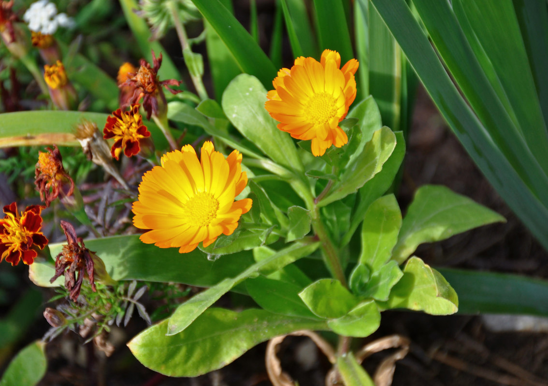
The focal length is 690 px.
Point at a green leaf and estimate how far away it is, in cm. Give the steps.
Pixel: (157, 261)
Endpoints: (32, 264), (251, 264)
Size in the image = 251 - 32 = 219 px
True size ≈ 10.5 cm
Depth = focal length × true size / size in the image = 690 × 10.5 / 219 = 33.1 cm
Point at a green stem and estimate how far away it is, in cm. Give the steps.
Pixel: (327, 247)
Endpoints: (313, 207), (346, 287)
Size in the image = √((346 - 313)² + (287 - 207)²) = 87 px
True size ≈ 4.3 cm
Depth = focal length × true size / size in the image = 690 × 4.3 / 87 = 34.1 cm
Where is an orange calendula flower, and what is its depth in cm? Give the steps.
Pixel: (191, 198)
Endpoints: (140, 238), (241, 166)
Size in the image = √((241 - 140)² + (238 - 166)²) = 124 px
True size ≈ 5.2 cm
Depth = focal length × true size / size in the image = 690 × 5.2 / 124 = 28.9 cm
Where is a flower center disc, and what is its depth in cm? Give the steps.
Pixel: (201, 209)
Endpoints: (189, 222), (213, 196)
Size in the image = √((213 - 189)² + (222 - 196)²) = 35 px
True size ≈ 1.5 cm
Depth = focal length × true size / size in the image = 690 × 1.5 / 35 = 29.6 cm
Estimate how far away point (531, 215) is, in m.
0.352
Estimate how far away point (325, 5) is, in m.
0.352
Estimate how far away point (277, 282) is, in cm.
34.1
